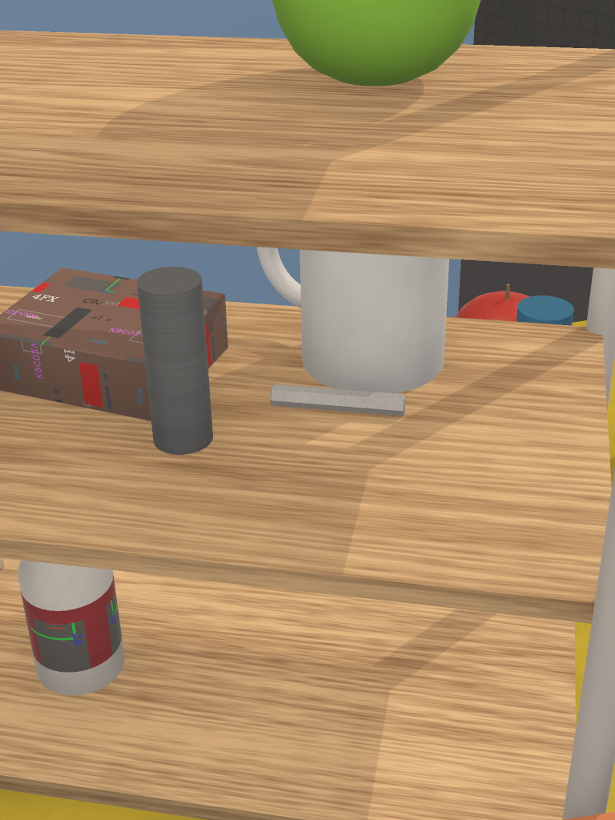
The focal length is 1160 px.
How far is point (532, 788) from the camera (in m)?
0.495
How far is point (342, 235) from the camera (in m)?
0.342
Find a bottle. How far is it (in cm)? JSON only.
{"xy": [72, 625], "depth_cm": 52.3}
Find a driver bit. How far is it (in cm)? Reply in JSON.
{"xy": [338, 399], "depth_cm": 50.0}
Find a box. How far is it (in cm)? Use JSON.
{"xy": [87, 343], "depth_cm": 49.8}
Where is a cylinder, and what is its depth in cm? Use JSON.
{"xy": [175, 359], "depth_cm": 45.3}
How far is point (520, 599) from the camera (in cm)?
40.1
